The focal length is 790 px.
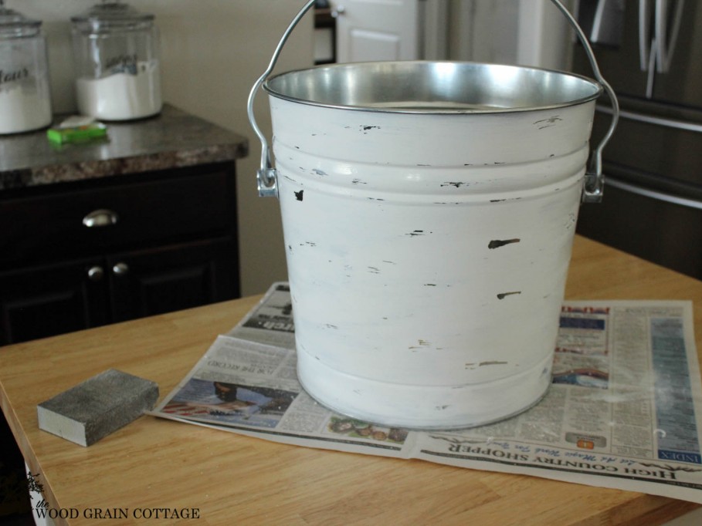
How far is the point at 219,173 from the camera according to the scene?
1661 mm

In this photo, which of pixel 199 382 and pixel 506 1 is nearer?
pixel 199 382

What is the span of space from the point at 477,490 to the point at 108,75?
4.69 feet

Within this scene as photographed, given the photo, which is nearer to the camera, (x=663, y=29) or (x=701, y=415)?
(x=701, y=415)

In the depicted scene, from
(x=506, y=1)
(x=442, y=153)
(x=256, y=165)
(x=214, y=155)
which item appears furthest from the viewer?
(x=506, y=1)

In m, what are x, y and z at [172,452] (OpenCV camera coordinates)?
(-0.17, 0.18, 0.75)

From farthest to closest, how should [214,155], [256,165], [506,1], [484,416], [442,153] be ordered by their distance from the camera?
[506,1] > [256,165] > [214,155] > [484,416] > [442,153]

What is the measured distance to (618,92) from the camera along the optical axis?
2560mm

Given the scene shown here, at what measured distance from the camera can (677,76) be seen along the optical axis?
7.63ft

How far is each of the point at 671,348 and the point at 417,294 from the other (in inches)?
15.9

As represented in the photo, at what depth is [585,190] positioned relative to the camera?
830 mm

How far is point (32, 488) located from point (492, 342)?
48cm

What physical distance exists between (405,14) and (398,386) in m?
3.35

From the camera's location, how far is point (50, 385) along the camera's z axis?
873mm

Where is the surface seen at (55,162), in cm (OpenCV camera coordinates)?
(-55, -19, 148)

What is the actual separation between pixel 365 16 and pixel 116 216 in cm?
289

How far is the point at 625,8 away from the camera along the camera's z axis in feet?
8.01

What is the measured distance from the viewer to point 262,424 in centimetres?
79

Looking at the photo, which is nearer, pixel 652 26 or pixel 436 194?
pixel 436 194

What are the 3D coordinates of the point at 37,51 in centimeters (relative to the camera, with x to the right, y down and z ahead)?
(-67, -45, 169)

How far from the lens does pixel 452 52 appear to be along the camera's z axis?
3749 mm

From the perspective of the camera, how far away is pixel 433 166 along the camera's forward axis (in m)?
0.68

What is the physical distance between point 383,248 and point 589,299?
1.63 ft
